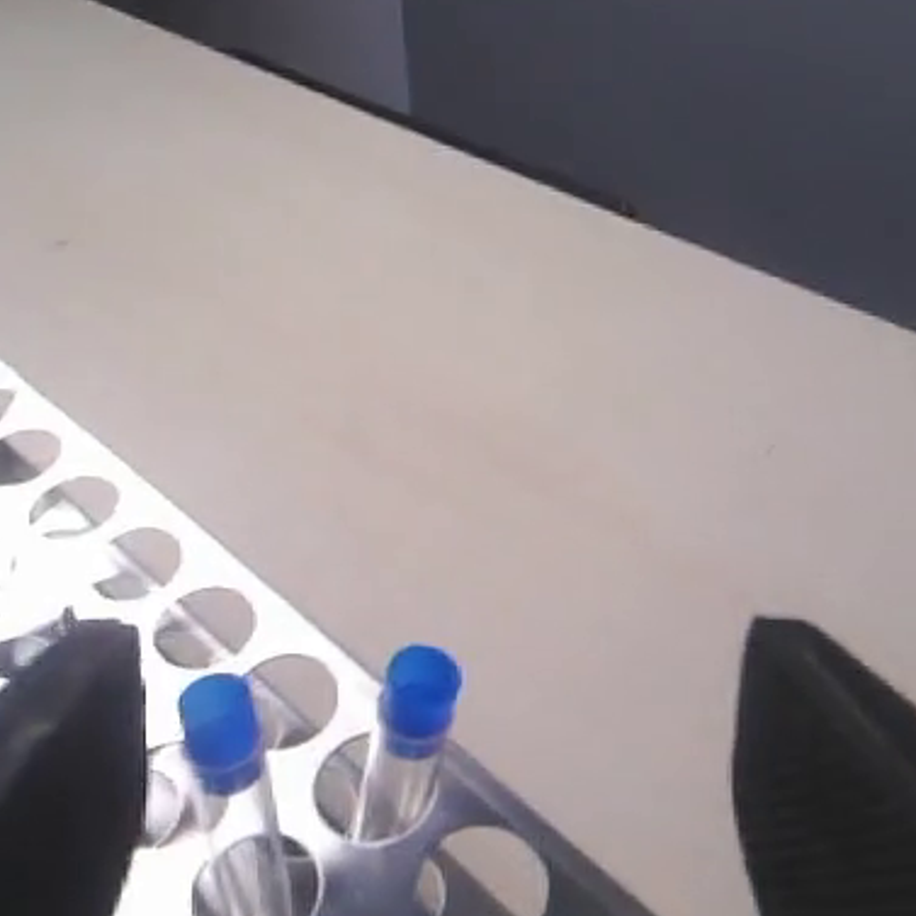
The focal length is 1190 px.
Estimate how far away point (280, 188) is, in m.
0.608
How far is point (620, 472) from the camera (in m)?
0.415
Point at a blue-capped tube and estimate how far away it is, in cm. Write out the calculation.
Location: (421, 686)
Edges: (373, 738), (441, 754)
Size in pixels = √((441 - 373)² + (754 - 738)²) = 70 px
Physical size ≈ 1.1 cm
Distance = focal length × physical size / size in pixels = 1190 × 1.1 / 70 = 18.7 cm
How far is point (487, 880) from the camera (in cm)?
19.4
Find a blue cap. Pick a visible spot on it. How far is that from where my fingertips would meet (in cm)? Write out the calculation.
Where the fingertips would meet: at (448, 702), depth ≈ 12.0 cm
Blue cap: at (222, 737), depth ≈ 18.1 cm
Ahead = object depth - fingertip depth = 18.1 - 12.0 = 6.1 cm
Right of the fingertips ≈ -3.4 cm
Down from the fingertips ≈ 2.1 cm
Straight-line distance = √(ahead² + right² + down²) = √(6.1² + (-3.4)² + 2.1²) = 7.3 cm
